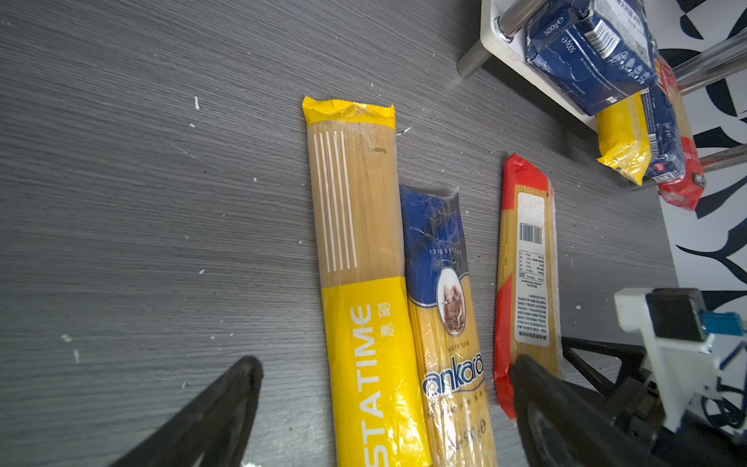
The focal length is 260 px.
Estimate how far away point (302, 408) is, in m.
0.192
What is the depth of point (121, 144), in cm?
17.4
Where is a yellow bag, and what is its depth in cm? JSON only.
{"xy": [359, 251], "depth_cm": 20.0}
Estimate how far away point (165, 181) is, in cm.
18.0
